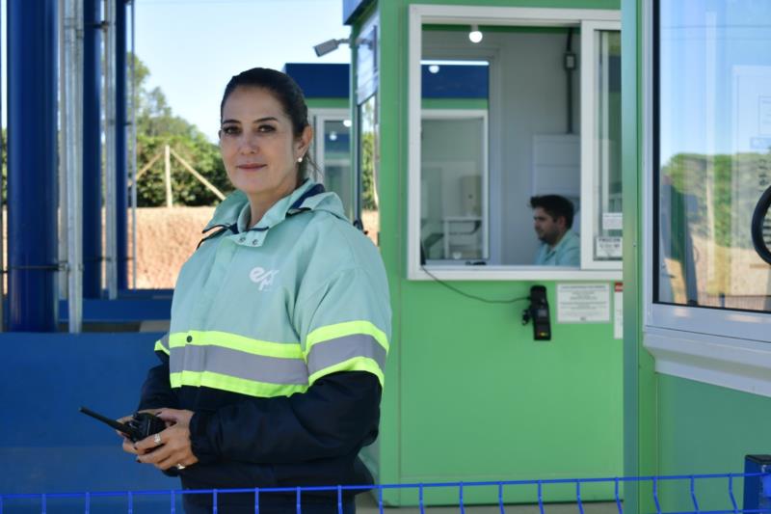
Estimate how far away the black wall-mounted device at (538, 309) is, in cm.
627.0
